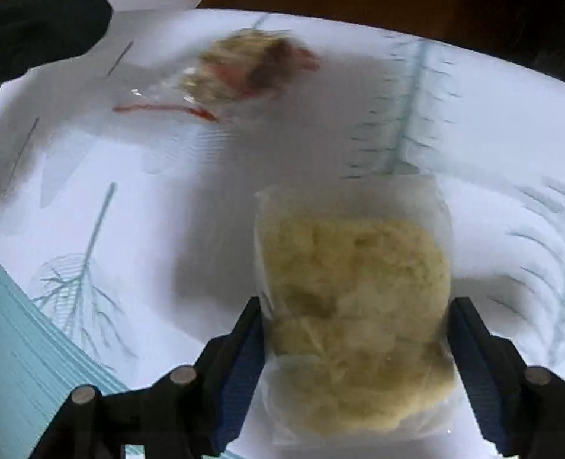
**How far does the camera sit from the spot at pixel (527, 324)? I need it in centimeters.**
around 11.0 cm

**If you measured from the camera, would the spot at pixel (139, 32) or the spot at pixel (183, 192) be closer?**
the spot at pixel (183, 192)

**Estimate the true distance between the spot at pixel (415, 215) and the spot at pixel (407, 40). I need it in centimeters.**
around 10.0 cm

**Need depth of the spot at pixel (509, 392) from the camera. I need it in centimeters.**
around 6.2 cm

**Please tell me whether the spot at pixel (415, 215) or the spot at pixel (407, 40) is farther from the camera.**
the spot at pixel (407, 40)

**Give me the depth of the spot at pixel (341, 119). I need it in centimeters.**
around 15.0 cm

